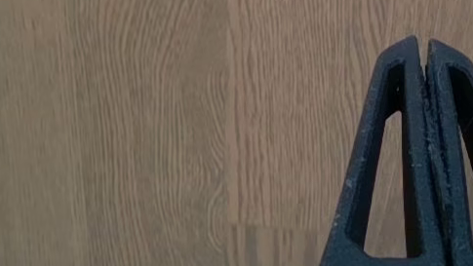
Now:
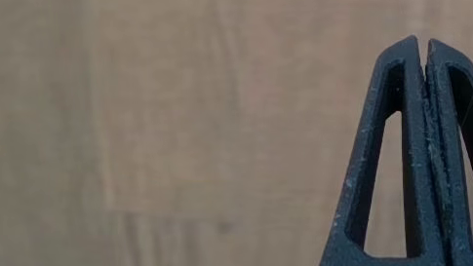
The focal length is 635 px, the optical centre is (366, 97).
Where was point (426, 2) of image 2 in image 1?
out of view
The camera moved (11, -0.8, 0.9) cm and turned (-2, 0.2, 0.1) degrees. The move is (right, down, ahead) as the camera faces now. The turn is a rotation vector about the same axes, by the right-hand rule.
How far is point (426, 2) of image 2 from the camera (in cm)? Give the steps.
Same point in image 1: out of view, so can't triangulate
Estimated depth: about 49.2 cm
